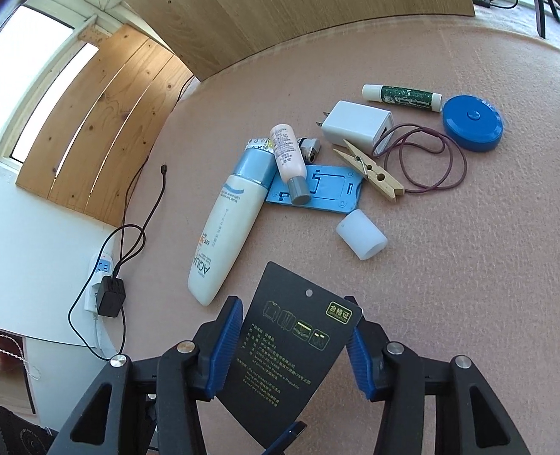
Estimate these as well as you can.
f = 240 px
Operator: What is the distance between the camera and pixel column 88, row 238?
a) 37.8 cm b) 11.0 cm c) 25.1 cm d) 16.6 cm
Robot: a
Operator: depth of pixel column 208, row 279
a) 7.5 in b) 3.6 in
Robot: a
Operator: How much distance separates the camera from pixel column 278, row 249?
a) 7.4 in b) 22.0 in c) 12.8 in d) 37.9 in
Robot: a
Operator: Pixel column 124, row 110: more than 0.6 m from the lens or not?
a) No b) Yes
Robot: a
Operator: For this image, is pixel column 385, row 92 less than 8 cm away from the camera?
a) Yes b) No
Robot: b
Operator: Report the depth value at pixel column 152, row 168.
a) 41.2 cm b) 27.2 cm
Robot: a
